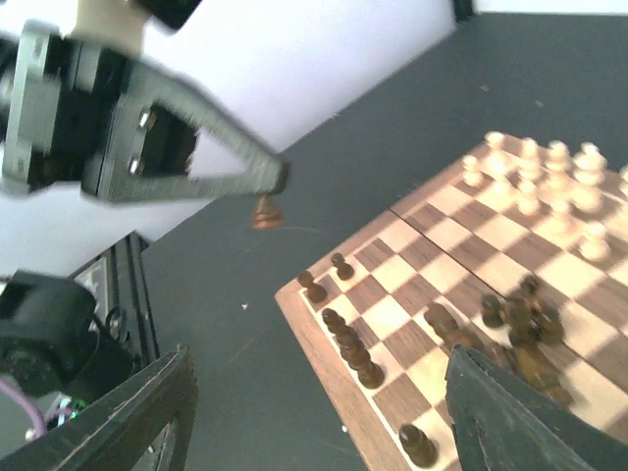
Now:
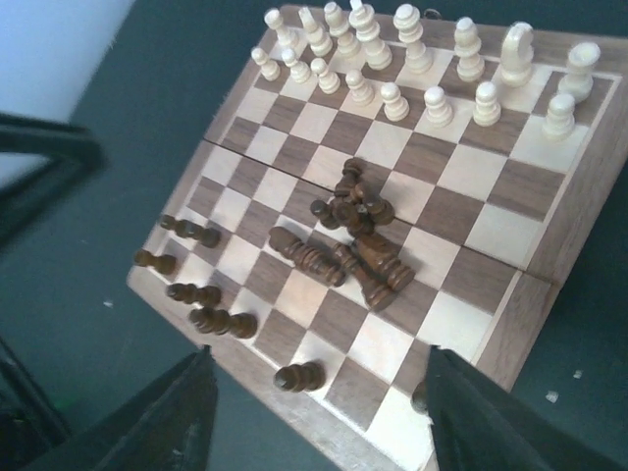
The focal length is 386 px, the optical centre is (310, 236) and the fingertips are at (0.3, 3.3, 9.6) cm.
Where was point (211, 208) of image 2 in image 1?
[376, 265]
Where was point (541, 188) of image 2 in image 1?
out of view
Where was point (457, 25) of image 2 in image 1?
out of view
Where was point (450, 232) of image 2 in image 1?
[627, 382]
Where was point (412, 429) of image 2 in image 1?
out of view
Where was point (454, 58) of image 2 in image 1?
out of view
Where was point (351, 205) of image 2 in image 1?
[525, 312]
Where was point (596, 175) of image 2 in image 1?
out of view
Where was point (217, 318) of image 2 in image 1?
[360, 353]
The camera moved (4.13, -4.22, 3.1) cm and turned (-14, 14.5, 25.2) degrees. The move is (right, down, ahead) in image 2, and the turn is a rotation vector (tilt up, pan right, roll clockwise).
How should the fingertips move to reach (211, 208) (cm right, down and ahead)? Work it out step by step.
Match in image 1: (376, 265)
Lens distortion: small
With the camera's turn undone = (376, 265) rotated by (14, -14.5, -25.2) degrees = (266, 163)
Shift in x = 266 - 211 = 55 px
Pixels from centre = 266 - 310 = -44 px
Depth = (focal length · move right - pixels from centre · move ahead) / shift = (386 · 4.13 - (-44) · 3.1) / 55 = (1594.18 - (-136.4)) / 55 = 1730.58 / 55 = 31.5 cm
Right of the camera = (x - centre x) · depth / focal length = (211 - 310) · 31.5 / 386 = -8.1 cm
Down from the camera = (y - centre y) · depth / focal length = (208 - 236) · 31.5 / 386 = -2.3 cm
Offset = (right, down, depth) - fingertips = (-8.1, -2.3, 31.5) - (0.3, 3.3, 9.6) = (-8.4, -5.6, 21.9) cm
Would the fingertips close on that exact spot? no
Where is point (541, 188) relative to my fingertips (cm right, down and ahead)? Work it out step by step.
Match in image 1: out of view, so can't triangulate
Estimated depth ≈ 20.7 cm
Right of the camera ≈ 12.6 cm
Down from the camera ≈ -2.6 cm
Offset = (right, down, depth) - fingertips = (12.6, -2.6, 20.7) - (0.3, 3.3, 9.6) = (12.3, -5.9, 11.1) cm
Would the fingertips close on that exact spot? no
